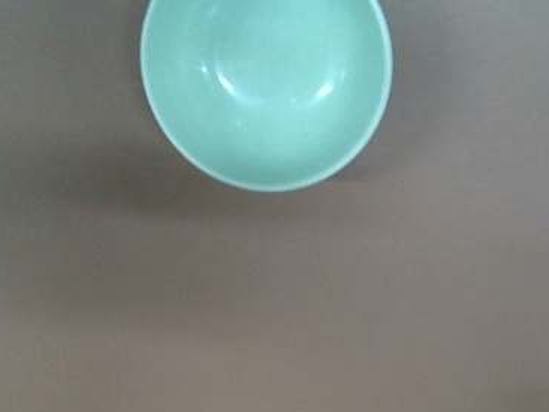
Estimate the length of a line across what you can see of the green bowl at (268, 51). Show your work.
Physical size ≈ 14.0 cm
Edges: (141, 59), (391, 59)
Size in the image = 391 - 141 = 250 px
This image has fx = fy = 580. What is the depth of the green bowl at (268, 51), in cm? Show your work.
Distance = focal length * physical size / size in the image = 580 * 14.0 / 250 = 32.5 cm
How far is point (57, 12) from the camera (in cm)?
34.6
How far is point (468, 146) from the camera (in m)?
0.37
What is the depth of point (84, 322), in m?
0.47
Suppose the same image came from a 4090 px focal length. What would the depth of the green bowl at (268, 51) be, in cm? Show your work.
Distance = focal length * physical size / size in the image = 4090 * 14.0 / 250 = 229.0 cm
